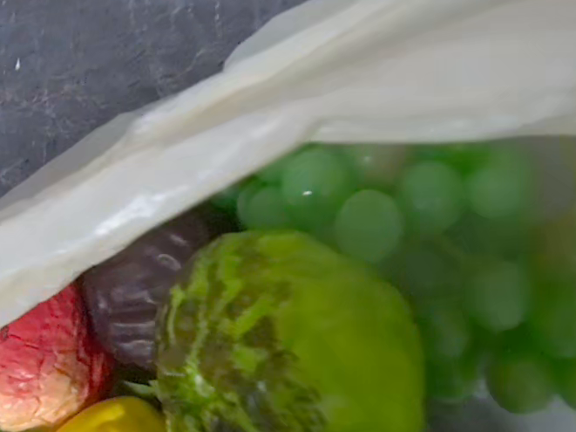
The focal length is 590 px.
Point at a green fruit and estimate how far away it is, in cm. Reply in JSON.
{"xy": [287, 337], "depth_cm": 12.7}
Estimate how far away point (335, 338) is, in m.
0.127
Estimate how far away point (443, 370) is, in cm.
16.1
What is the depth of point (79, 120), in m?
0.263
